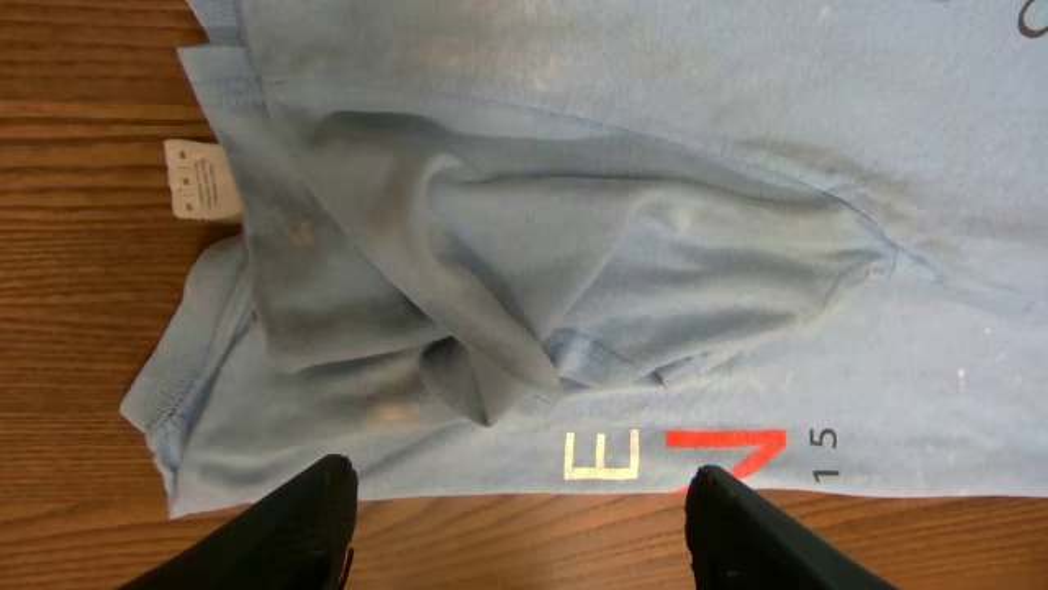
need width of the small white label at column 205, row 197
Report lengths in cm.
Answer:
2.1 cm
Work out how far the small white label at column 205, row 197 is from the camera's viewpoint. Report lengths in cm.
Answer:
18.0 cm
